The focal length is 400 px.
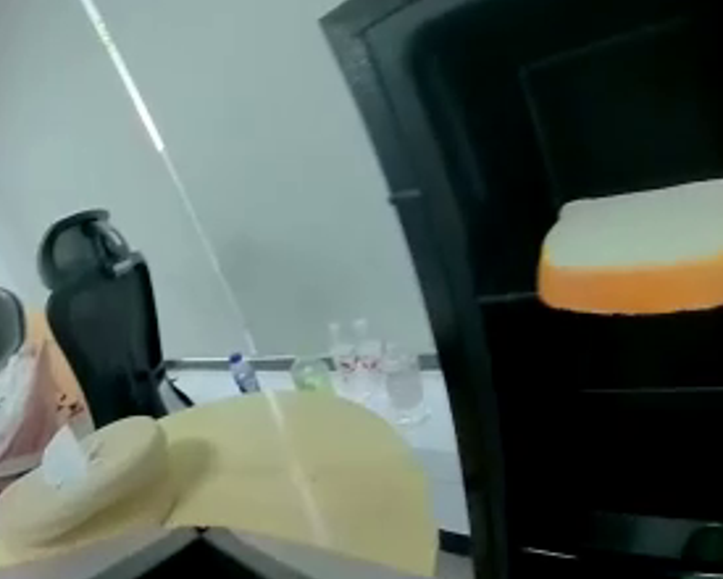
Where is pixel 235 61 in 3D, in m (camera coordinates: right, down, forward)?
(-0.271, -0.569, 0.895)

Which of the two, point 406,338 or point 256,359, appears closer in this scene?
point 406,338

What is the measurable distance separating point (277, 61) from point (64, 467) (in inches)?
35.98

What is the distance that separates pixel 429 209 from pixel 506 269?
0.183 ft

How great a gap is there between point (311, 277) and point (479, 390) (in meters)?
0.854

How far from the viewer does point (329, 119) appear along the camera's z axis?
87.8cm

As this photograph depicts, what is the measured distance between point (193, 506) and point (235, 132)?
91.6 cm

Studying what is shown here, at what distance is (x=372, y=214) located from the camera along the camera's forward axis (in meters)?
0.935

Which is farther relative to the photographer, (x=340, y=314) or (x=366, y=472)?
(x=340, y=314)

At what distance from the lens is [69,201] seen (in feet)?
4.990

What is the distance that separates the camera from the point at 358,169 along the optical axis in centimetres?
90.2

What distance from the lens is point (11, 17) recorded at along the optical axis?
3.710 feet

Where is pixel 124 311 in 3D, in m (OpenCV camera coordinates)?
(-0.650, 0.052, 0.971)

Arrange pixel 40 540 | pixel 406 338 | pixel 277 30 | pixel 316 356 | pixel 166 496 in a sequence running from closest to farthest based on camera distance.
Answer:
pixel 40 540 → pixel 166 496 → pixel 277 30 → pixel 406 338 → pixel 316 356

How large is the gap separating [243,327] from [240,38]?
0.872 meters

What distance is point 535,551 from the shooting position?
0.942ft

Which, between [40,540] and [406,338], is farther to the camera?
[406,338]

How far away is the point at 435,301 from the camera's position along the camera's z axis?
25.4 centimetres

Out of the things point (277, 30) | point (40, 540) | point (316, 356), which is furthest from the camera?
point (316, 356)

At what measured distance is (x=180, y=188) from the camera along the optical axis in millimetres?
1161

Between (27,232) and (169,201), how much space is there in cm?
163.1

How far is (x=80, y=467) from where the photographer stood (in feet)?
1.058

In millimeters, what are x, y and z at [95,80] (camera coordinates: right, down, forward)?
(-852, -776, 1108)
